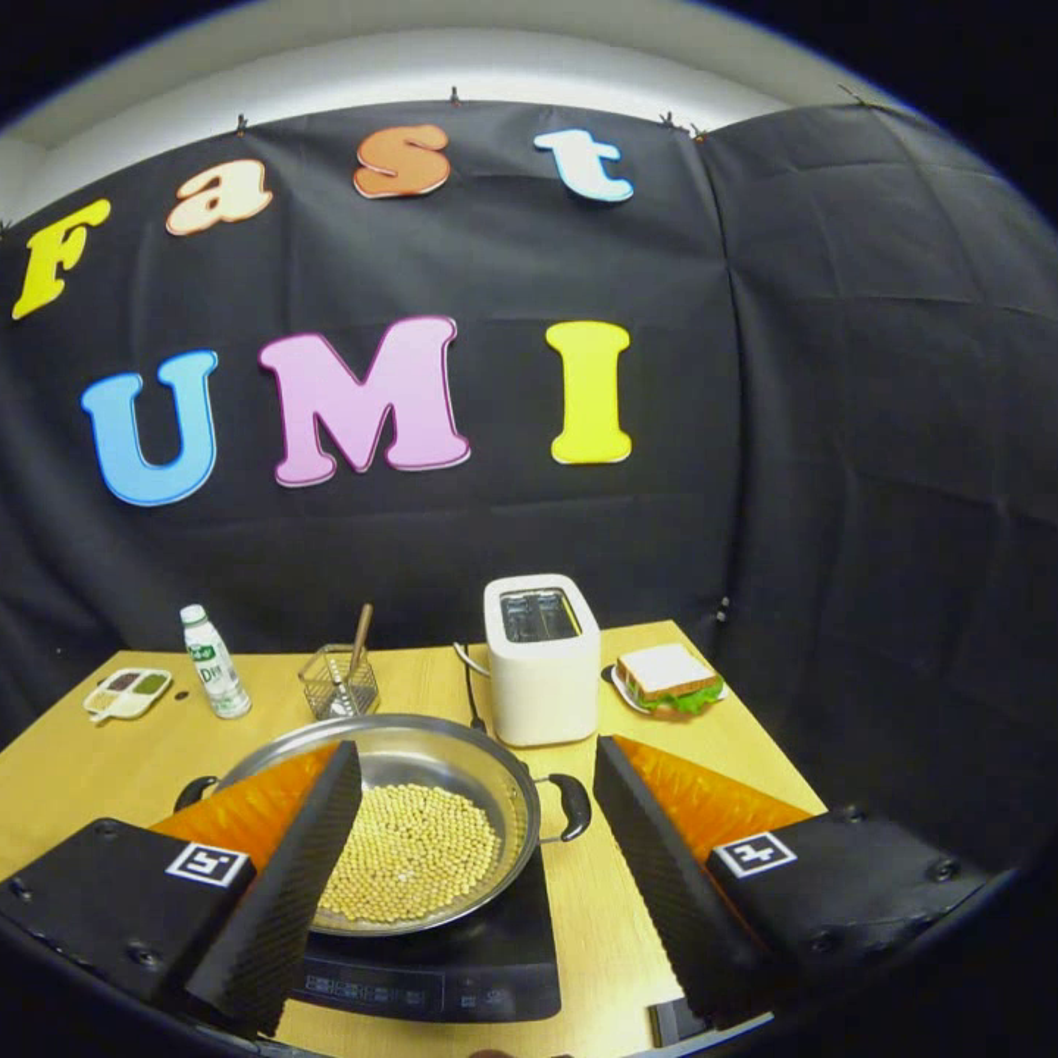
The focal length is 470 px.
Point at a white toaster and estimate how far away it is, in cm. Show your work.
Position in the image: (541, 659)
Edge pixels: (489, 665), (599, 653)
Size in the image = √((599 - 489)² + (665 - 653)²) = 111 px
True size ≈ 12.2 cm
Depth = focal length · true size / size in the image = 470 · 12.2 / 111 = 51.7 cm
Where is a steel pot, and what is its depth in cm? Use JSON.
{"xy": [447, 764], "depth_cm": 42.5}
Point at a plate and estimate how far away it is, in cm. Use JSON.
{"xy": [628, 688], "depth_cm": 61.0}
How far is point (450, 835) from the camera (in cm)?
34.3
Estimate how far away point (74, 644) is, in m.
0.854
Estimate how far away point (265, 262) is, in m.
0.750
